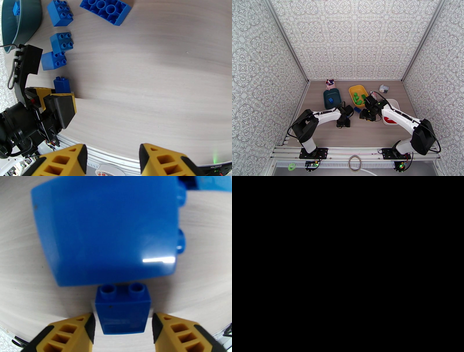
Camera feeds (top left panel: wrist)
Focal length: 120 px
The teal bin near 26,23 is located 255mm from the end effector's fingertips.
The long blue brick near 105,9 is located 151mm from the end effector's fingertips.
